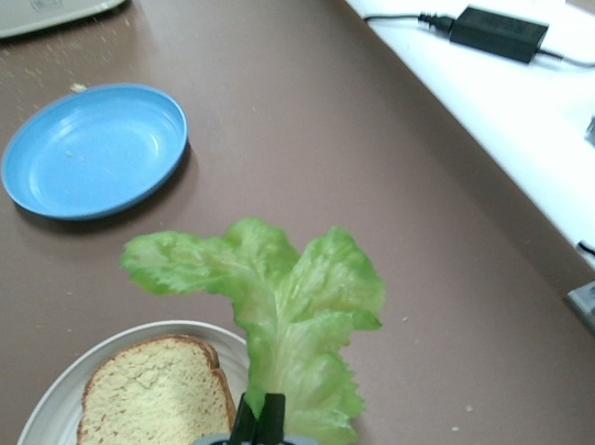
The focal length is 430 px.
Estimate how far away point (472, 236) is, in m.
0.393
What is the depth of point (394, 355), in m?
0.338
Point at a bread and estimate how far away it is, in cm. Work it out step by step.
Position in the image: (160, 396)
Endpoints: (82, 409), (230, 393)
Size in the image = √((230 − 82)² + (409 − 393)²) = 149 px
True size ≈ 10.7 cm
Depth = focal length × true size / size in the image = 430 × 10.7 / 149 = 30.9 cm
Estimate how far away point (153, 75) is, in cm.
56.0
